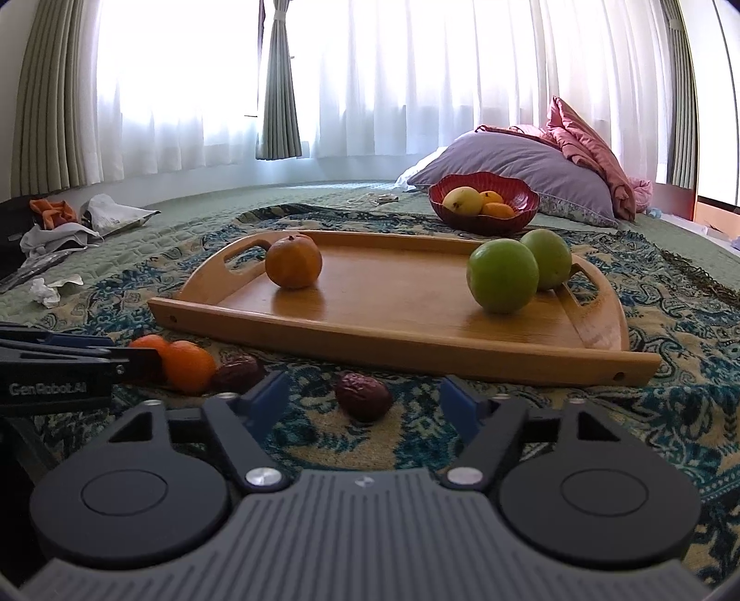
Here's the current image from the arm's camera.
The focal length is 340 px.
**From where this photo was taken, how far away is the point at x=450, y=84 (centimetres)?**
145.3 cm

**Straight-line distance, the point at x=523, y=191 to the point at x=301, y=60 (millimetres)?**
1611 mm

